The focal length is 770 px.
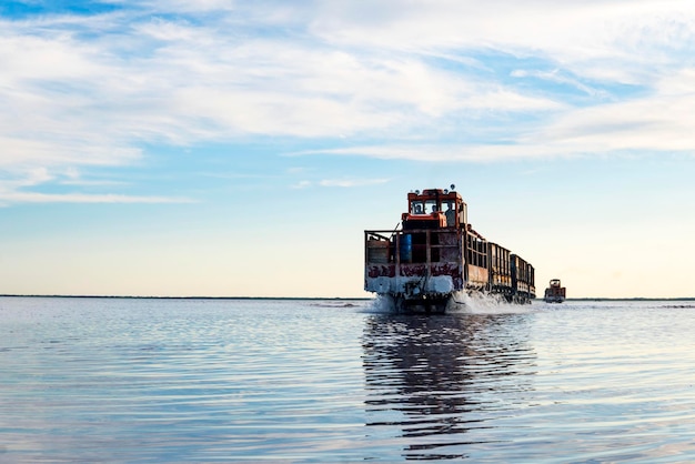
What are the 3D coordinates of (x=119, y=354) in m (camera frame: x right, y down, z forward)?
(-5.90, 3.17, 19.80)

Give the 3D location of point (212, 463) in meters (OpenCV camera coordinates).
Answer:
(-1.23, 2.12, 7.01)

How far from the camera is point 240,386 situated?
12.8 meters

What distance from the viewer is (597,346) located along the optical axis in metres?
22.1

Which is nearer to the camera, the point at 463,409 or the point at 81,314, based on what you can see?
the point at 463,409

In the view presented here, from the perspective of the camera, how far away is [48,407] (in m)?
10.5

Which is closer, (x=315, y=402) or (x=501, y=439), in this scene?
(x=501, y=439)

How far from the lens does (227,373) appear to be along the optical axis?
591 inches

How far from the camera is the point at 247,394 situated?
11773 millimetres

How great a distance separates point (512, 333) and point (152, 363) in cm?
1578

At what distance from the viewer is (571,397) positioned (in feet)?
36.8

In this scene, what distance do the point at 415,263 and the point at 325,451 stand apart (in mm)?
40436

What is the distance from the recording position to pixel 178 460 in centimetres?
716

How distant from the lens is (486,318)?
1743 inches

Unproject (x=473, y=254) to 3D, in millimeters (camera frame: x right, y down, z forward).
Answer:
(8509, 1537, 51688)

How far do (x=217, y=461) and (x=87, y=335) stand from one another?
2358 cm

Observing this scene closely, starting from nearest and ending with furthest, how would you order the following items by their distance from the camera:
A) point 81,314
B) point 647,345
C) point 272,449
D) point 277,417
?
1. point 272,449
2. point 277,417
3. point 647,345
4. point 81,314

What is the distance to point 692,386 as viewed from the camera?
12.5 metres

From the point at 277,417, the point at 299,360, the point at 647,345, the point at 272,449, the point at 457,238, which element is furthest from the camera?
the point at 457,238

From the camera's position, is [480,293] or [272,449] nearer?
[272,449]

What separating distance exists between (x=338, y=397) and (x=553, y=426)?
11.8 ft

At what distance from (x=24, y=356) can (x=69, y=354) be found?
1.17 metres

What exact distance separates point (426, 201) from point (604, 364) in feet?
114
